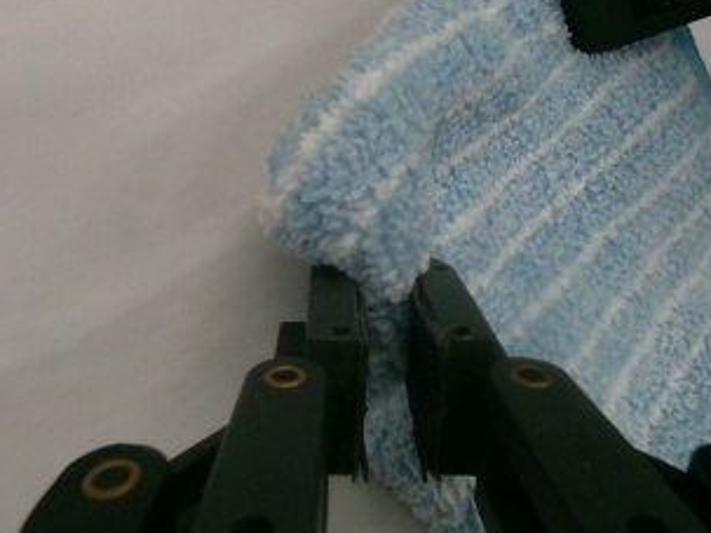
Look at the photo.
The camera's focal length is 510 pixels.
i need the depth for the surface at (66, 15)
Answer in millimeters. Measured from the camera, the surface at (66, 15) is 137 mm away.
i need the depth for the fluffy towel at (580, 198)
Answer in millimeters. Measured from the camera, the fluffy towel at (580, 198) is 163 mm away.
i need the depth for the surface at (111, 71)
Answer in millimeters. Measured from the camera, the surface at (111, 71) is 134 mm away.
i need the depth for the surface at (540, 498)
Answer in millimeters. Measured from the camera, the surface at (540, 498) is 55 mm away.
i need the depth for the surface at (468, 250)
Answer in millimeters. Measured from the camera, the surface at (468, 250) is 128 mm away.
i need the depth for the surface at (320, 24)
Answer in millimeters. Measured from the camera, the surface at (320, 24) is 175 mm away.
